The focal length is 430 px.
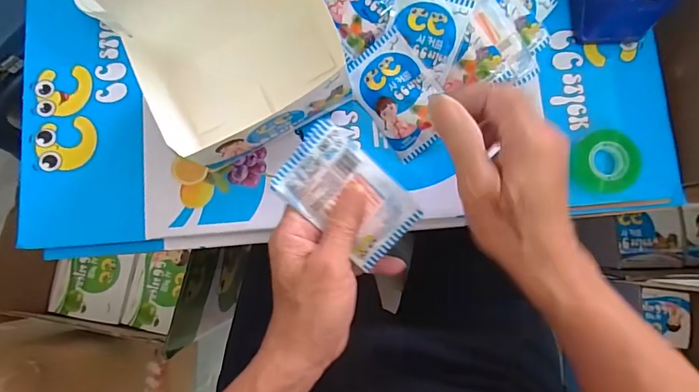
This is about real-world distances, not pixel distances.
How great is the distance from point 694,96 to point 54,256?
0.596 metres

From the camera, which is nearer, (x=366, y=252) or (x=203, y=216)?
(x=366, y=252)

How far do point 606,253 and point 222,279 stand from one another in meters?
0.543

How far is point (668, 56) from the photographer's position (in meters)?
0.409

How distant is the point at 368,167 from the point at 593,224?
360 mm

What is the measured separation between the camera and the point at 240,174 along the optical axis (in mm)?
390

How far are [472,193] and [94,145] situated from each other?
33.9cm

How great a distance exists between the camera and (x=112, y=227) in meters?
0.384

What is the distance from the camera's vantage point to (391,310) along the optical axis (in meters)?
0.536

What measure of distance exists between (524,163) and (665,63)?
0.873 feet

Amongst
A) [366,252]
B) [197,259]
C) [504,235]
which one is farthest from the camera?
[197,259]

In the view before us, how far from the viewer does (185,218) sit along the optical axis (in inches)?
15.15

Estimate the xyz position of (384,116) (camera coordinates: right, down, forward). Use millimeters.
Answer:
(31, -71, 388)

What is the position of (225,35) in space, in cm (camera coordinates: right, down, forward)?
(-10.0, -13.0, 34.8)

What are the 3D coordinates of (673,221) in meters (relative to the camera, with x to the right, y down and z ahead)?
(0.465, 0.037, 0.619)

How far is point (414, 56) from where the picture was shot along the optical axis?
0.377m

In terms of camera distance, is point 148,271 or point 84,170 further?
point 148,271

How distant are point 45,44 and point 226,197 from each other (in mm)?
221

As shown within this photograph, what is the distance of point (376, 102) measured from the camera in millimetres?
388

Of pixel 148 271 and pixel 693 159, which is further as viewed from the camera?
pixel 148 271

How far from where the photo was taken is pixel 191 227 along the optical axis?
38.6cm

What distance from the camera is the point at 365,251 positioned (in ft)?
1.098

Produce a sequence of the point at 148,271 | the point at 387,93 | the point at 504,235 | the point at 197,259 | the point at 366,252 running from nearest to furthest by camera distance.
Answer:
the point at 504,235, the point at 366,252, the point at 387,93, the point at 197,259, the point at 148,271
